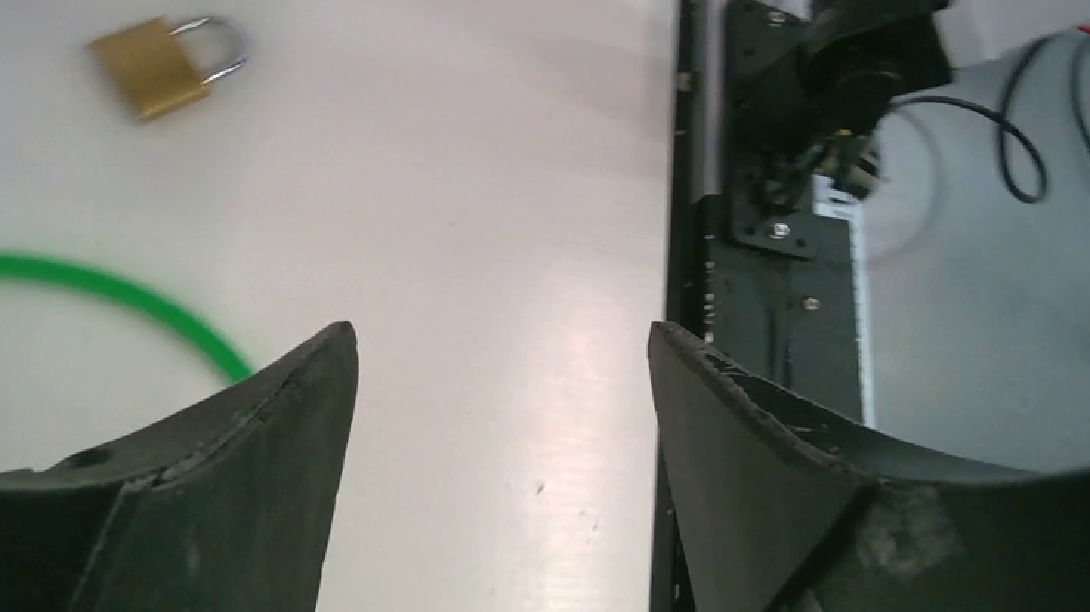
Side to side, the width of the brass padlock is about 4.8 cm.
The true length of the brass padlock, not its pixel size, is 7.3 cm.
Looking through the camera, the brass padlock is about 32.3 cm away.
